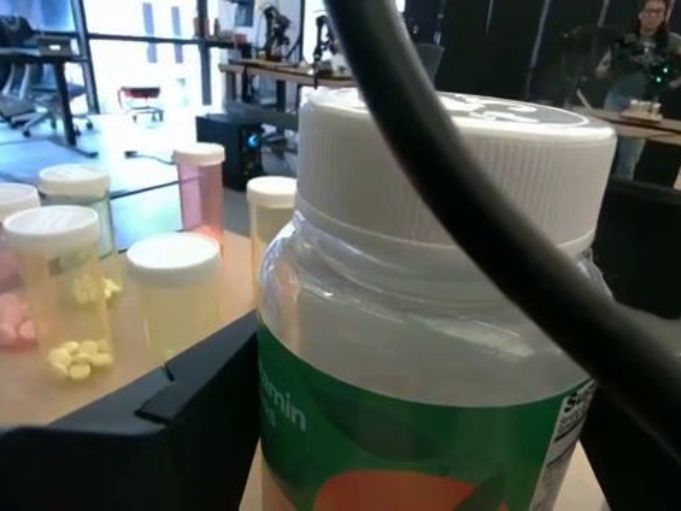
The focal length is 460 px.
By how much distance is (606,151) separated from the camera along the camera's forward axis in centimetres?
5.7

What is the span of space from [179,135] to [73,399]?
4458 millimetres

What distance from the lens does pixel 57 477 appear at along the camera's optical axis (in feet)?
0.138

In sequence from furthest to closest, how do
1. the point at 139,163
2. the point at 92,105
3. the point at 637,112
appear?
1. the point at 92,105
2. the point at 139,163
3. the point at 637,112

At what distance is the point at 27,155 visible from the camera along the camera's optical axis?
140.36 inches

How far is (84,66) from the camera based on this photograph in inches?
165.43

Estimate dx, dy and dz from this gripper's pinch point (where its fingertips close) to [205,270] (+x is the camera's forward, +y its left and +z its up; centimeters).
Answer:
(3.3, 6.0, 1.3)

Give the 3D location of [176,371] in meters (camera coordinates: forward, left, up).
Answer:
(0.074, 0.025, -0.018)

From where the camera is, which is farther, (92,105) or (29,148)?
(92,105)

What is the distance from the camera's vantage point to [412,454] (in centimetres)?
6.1

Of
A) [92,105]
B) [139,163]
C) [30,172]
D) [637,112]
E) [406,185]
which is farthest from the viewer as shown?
[92,105]

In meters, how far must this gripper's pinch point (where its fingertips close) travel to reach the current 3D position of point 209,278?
0.070

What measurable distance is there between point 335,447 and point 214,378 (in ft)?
0.070

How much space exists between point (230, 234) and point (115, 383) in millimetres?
144

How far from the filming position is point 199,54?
14.262ft

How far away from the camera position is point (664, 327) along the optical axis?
6.753 ft

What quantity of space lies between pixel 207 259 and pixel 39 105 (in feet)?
15.885

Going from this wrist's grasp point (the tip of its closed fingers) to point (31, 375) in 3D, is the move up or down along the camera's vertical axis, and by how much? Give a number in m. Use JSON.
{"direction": "down", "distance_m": 0.027}

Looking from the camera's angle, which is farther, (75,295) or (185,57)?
(185,57)

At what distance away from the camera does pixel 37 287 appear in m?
0.167

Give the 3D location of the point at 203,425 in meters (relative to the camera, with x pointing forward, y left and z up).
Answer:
(0.069, 0.020, -0.025)

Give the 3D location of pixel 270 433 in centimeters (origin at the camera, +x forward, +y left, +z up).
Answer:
(7.9, 1.2, -3.0)

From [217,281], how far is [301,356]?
8.9 cm

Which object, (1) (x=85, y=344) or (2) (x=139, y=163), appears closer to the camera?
(1) (x=85, y=344)

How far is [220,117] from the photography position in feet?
10.920

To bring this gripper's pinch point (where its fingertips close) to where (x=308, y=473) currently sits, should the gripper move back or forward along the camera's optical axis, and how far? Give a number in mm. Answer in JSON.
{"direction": "back", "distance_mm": 38}

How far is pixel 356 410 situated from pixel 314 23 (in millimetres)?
3985
